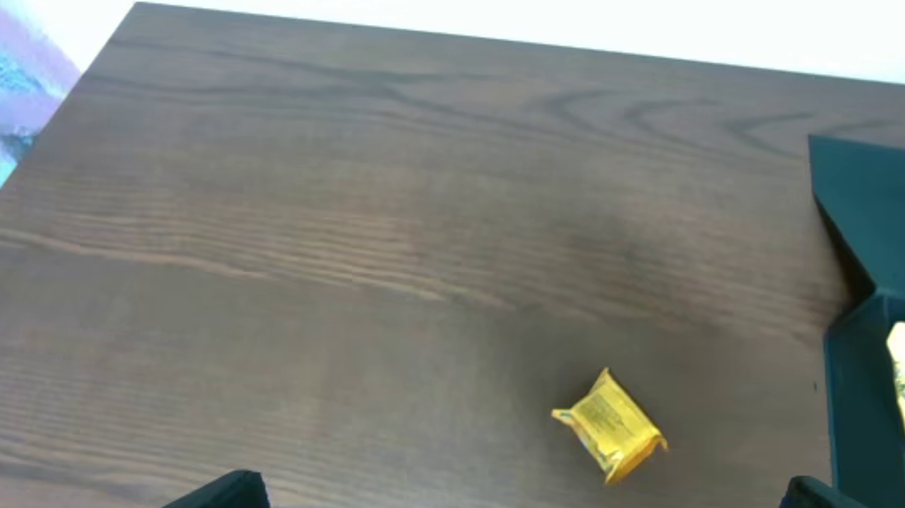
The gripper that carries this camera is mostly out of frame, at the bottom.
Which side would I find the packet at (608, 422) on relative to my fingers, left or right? Right, that's it.
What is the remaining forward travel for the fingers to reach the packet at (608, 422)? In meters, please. Looks like 0.26 m.
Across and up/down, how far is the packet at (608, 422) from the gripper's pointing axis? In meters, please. It's 0.07 m right and 0.19 m down in the gripper's frame.
